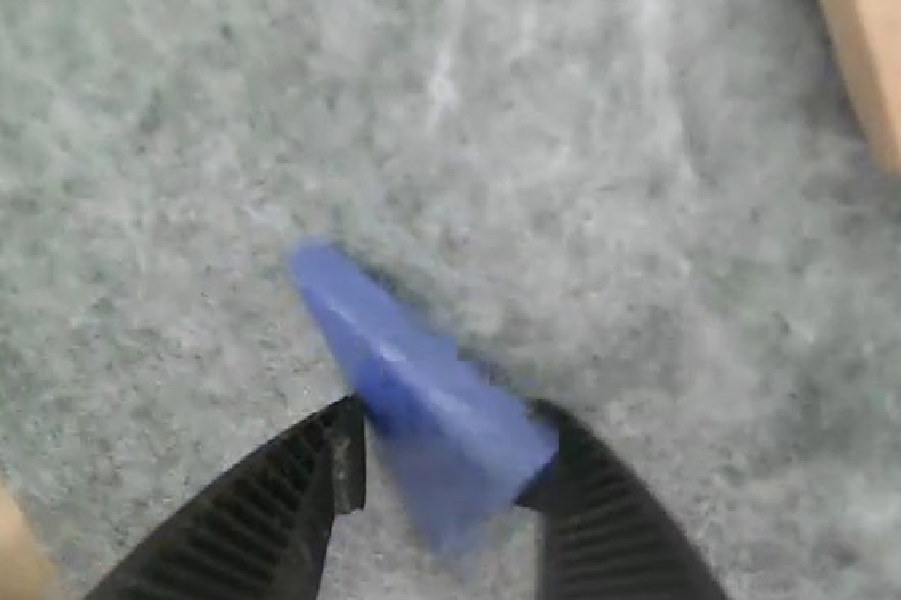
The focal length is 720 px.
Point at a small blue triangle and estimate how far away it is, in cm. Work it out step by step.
Pixel: (481, 444)
Endpoints: (303, 299), (508, 504)
Span in the image = sqrt((508 - 303)^2 + (504 - 299)^2) = 290 px
True span: about 4.4 cm
Distance from the camera = focal length * true span / span in the image = 720 * 4.4 / 290 = 10.9 cm
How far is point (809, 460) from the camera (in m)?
0.13
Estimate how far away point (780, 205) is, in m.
0.11
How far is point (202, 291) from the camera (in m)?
0.11
